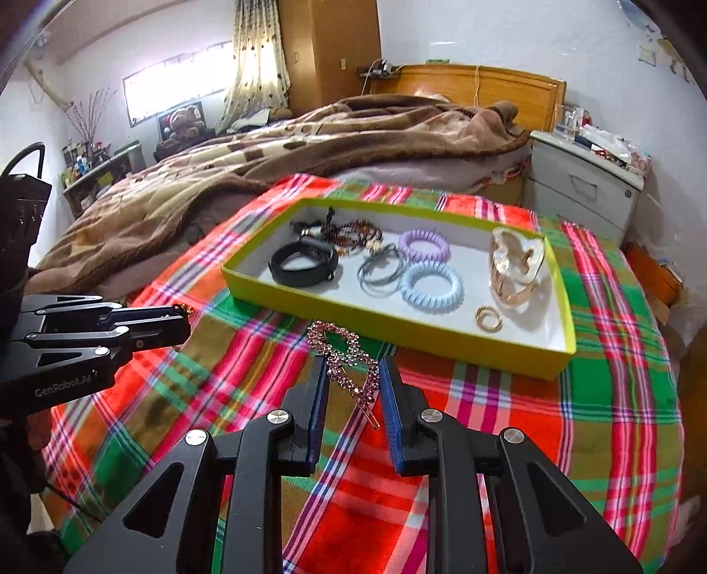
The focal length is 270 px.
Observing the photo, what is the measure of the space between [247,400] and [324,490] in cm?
7.8

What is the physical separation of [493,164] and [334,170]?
18.81 inches

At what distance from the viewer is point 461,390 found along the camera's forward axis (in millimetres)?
155

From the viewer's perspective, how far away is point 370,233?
0.282 meters

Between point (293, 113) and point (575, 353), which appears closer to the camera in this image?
point (575, 353)

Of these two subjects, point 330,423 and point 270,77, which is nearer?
point 330,423

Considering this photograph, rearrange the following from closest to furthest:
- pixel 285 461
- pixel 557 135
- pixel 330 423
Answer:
pixel 285 461 → pixel 330 423 → pixel 557 135

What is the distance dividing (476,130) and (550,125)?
19.53 inches

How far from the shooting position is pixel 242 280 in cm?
20.6

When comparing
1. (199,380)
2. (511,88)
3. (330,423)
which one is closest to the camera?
(330,423)

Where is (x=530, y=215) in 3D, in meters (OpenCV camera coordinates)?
(0.249, -0.113, 0.308)

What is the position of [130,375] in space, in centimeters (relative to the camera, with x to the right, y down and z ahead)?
(-19.2, 6.9, 17.1)

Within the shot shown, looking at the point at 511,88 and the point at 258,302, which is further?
the point at 511,88

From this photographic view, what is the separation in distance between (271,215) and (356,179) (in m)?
0.272

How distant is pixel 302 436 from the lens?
0.070m

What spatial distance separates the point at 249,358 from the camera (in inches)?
7.27

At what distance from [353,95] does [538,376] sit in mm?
2149

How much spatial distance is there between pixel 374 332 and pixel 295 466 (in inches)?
4.96

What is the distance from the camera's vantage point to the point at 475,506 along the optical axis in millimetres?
41

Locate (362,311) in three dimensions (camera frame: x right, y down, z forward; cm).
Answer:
(0.7, 0.9, 17.0)

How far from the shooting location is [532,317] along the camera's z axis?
0.189 m

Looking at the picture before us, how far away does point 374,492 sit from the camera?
0.116 m

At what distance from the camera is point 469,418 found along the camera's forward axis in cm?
14.1
